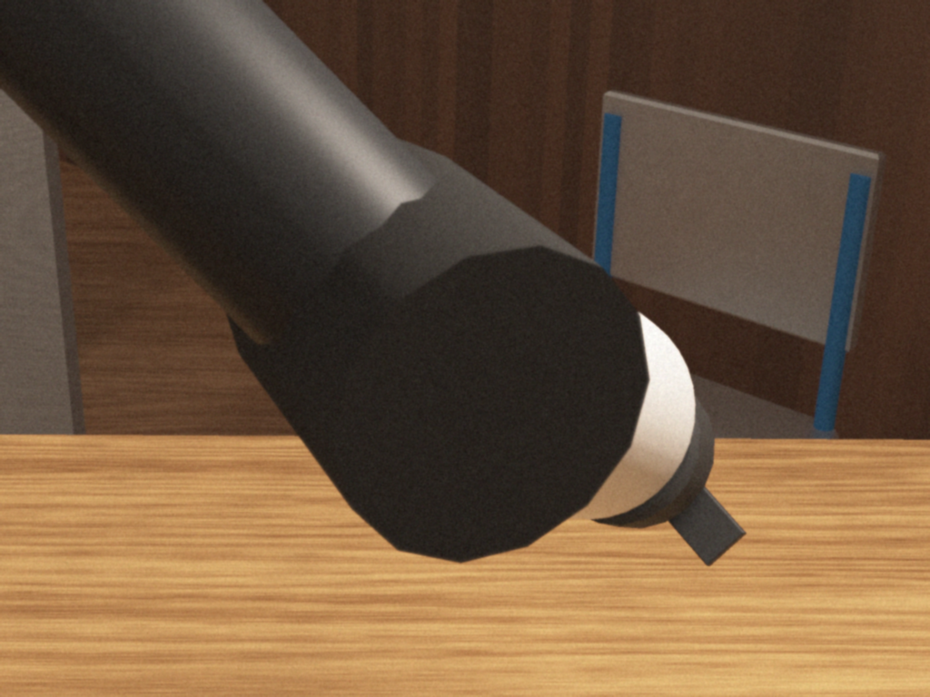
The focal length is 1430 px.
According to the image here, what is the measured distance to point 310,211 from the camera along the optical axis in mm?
315

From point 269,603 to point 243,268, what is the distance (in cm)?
52.7

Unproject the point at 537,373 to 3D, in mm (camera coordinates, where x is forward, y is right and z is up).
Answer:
(313, 16, -5)

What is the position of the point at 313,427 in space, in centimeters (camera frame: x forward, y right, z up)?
(31.1, -3.3, -1.7)

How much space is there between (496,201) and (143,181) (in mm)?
81

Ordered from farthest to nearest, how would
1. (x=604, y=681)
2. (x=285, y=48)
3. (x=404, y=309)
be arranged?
(x=604, y=681) → (x=285, y=48) → (x=404, y=309)

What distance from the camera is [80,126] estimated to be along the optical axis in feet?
1.050

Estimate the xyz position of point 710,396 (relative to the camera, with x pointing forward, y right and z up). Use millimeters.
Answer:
(2035, 349, -68)

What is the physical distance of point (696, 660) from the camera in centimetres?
78.0

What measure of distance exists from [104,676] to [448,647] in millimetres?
183

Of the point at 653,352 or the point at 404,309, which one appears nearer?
the point at 404,309

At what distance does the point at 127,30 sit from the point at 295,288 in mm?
66

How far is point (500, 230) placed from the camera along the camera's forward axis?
30.7cm

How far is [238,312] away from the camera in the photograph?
332mm

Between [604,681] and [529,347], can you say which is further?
[604,681]

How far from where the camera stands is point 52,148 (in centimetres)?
193.6

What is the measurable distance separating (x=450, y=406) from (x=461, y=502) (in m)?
0.025

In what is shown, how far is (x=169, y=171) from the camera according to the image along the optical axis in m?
0.315

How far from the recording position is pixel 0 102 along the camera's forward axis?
6.116 ft

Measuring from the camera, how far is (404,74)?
332.4 cm

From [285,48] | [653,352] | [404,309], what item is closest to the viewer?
[404,309]

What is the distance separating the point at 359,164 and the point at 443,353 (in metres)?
0.050
